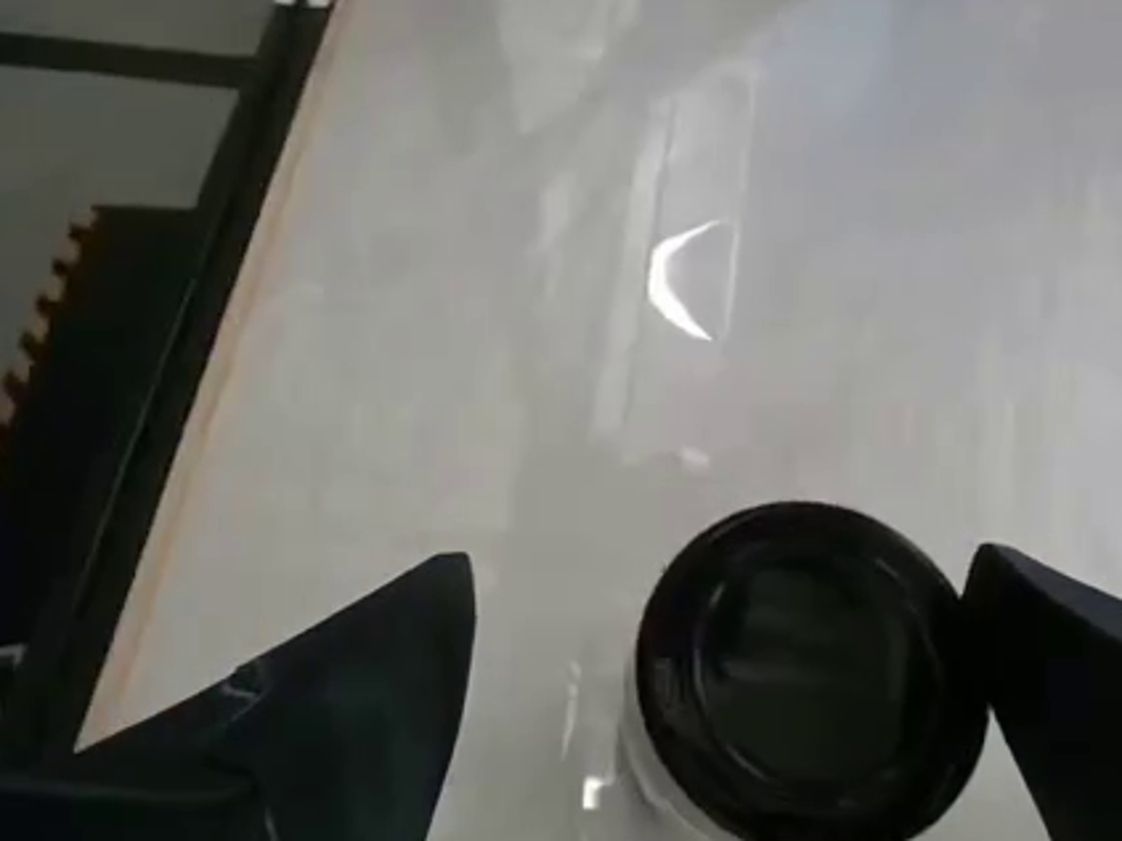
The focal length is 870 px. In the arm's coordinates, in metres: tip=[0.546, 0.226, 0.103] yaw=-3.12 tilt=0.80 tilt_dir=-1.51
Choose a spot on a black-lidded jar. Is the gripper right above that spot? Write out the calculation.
Black-lidded jar: pixel (805, 683)
Spot straight below the gripper: (741, 619)
Error right in the picture: about 0.008 m
Error up in the picture: about -0.009 m
Picture right, in the arm's axes = (cos(yaw), sin(yaw)) = (cos(-3.12), sin(-3.12)) = (-1.000, -0.022)
Picture up, in the arm's axes = (-sin(yaw), cos(yaw)) = (0.022, -1.000)
Move = error right * picture right + error up * picture up = 0.008 * (-1.000, -0.022) + (-0.009) * (0.022, -1.000) = (-0.008, 0.009) m
New position = tip + move = (0.546, 0.226) + (-0.008, 0.009) = (0.538, 0.235) m
Length of the move = sqrt((-0.008)^2 + 0.009^2) = 0.012 m
Lined up (within 0.02 m)? 0.012 < 0.02, so yes
